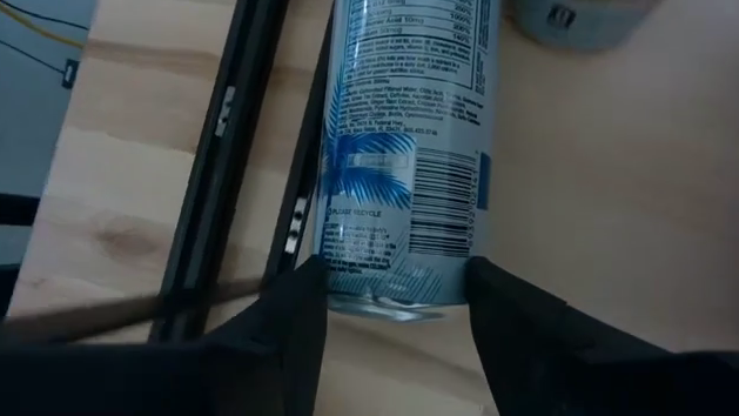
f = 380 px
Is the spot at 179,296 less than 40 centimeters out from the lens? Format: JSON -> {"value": true}
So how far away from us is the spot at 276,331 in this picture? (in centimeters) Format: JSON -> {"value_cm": 6.2}
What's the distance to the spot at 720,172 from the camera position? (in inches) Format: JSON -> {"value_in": 4.9}
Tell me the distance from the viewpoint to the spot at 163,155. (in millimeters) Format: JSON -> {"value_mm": 209}
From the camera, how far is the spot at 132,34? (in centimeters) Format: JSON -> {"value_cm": 21.7}
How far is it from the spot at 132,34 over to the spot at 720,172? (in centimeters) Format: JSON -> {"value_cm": 28.3}
